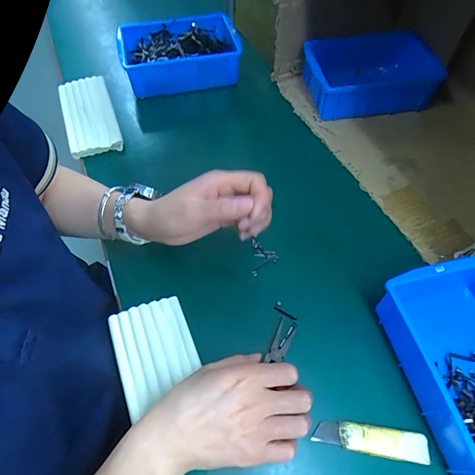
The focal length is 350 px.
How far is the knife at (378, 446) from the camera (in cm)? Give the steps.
Opposite edges: (312, 433), (429, 453)
Real size parallel to the image plane ≈ 11.2 cm
Apparent size = sqrt((429 - 312)^2 + (453 - 433)^2) = 119 px
Distance = focal length * real size / apparent size = 350 * 11.2 / 119 = 32.9 cm
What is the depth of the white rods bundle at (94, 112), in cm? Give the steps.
Opposite edges: (83, 78), (98, 154)
Real size parallel to the image plane ≈ 13.1 cm
Apparent size = sqrt((98 - 83)^2 + (154 - 78)^2) = 77 px
Distance = focal length * real size / apparent size = 350 * 13.1 / 77 = 59.5 cm
